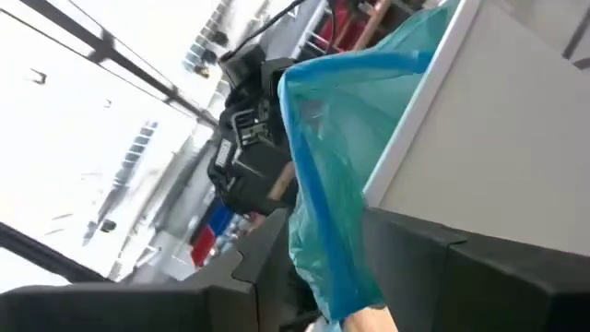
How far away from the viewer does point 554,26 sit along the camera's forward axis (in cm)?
189.1

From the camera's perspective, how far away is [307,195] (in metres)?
0.146

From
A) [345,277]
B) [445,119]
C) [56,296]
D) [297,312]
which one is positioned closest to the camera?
[56,296]

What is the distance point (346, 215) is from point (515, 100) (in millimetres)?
126

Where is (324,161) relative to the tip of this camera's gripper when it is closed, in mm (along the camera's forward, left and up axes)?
(40, -3, 22)

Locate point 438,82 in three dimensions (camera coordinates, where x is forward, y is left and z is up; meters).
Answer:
(0.161, -0.077, 0.046)

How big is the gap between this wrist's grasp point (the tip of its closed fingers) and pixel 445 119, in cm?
10.1

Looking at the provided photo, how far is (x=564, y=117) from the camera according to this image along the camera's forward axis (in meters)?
0.179

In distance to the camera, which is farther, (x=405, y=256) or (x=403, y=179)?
(x=403, y=179)

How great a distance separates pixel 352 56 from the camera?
0.582ft

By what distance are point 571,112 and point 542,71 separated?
0.102ft

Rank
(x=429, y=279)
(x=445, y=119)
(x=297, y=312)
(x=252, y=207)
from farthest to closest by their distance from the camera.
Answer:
1. (x=297, y=312)
2. (x=252, y=207)
3. (x=445, y=119)
4. (x=429, y=279)

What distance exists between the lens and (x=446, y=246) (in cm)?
5.9

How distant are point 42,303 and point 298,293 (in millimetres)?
2861

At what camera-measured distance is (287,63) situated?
0.446m

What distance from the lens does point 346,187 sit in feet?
0.485

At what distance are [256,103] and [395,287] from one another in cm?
45.2

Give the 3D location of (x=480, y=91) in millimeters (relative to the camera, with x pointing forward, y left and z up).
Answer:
(169, -105, 44)

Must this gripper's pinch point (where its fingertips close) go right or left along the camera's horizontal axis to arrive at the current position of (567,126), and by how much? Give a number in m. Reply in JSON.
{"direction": "right", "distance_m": 0.154}

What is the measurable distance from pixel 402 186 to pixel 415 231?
9.1 centimetres

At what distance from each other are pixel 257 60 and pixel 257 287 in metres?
0.456

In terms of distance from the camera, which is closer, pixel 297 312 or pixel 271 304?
pixel 271 304

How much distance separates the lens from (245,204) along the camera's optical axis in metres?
0.730

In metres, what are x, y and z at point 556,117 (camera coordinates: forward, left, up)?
(0.178, -0.157, 0.031)

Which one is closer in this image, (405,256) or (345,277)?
(405,256)

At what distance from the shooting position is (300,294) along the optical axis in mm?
2673

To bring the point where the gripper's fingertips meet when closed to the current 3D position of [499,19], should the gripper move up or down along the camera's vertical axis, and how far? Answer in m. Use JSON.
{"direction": "up", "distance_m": 0.105}
